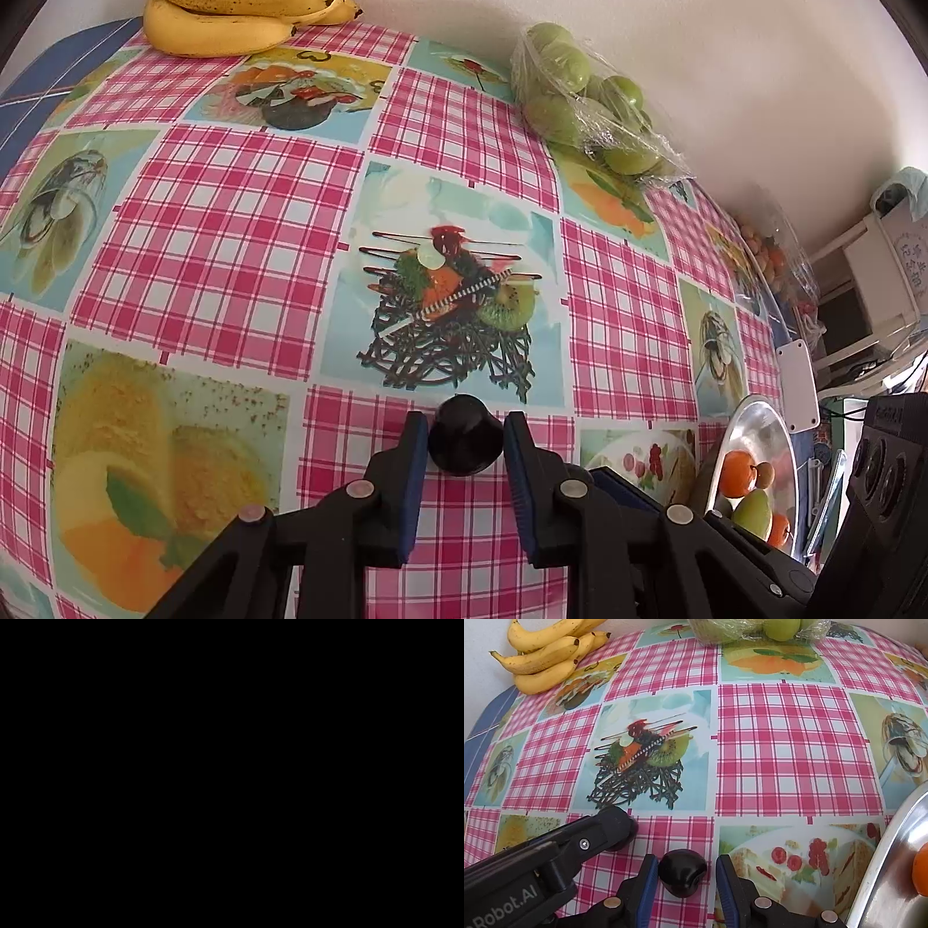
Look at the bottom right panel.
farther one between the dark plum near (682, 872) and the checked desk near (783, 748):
the checked desk
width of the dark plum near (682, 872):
25 millimeters
